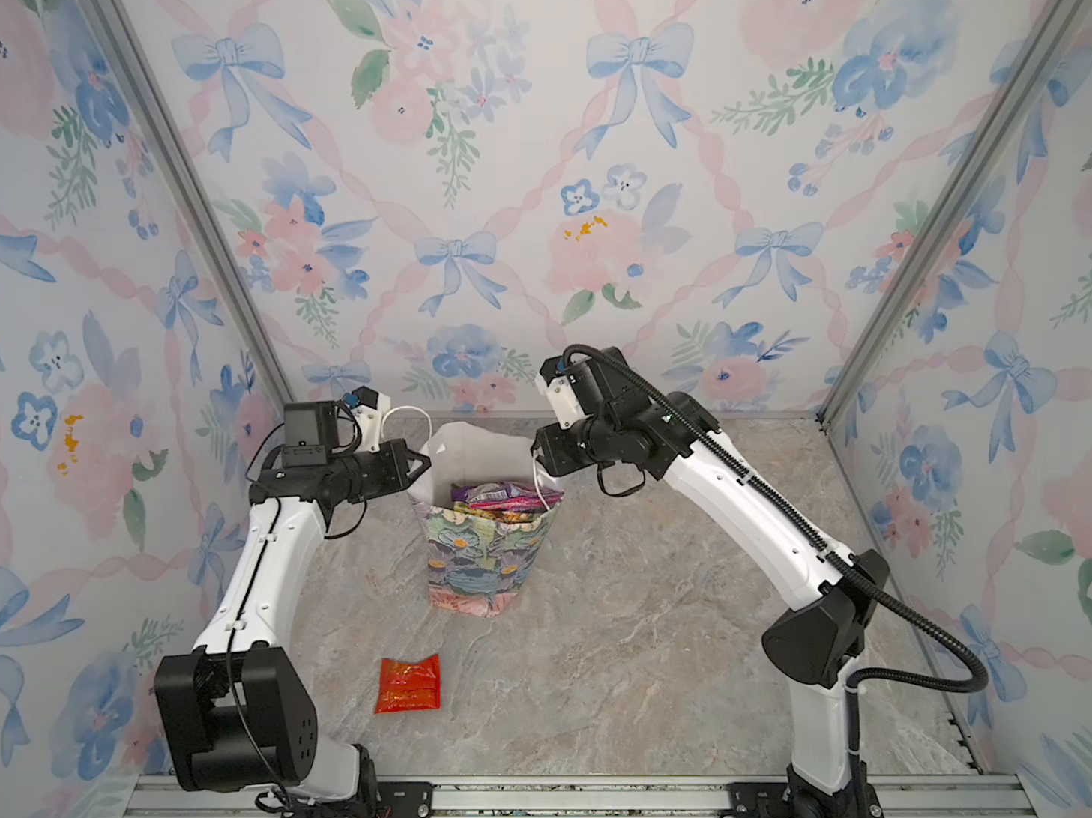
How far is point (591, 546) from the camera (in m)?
1.028
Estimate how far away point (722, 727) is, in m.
0.827
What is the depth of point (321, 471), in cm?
60.3
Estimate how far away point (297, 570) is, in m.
0.533
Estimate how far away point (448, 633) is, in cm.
92.1
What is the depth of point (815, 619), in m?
0.484
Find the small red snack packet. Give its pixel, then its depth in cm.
(402, 686), 84.7 cm
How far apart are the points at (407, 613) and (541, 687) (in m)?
0.255
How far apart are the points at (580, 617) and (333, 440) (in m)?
0.504
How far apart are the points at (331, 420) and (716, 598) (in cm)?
68.8
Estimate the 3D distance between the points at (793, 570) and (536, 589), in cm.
53.1
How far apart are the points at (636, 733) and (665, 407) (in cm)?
52.7
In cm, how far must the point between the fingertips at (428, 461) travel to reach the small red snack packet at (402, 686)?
34.4
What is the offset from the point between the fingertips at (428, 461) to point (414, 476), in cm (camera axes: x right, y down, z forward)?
-1.1, 2.3, -4.2
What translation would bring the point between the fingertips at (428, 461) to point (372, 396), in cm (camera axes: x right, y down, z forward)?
-6.3, -8.6, -7.0
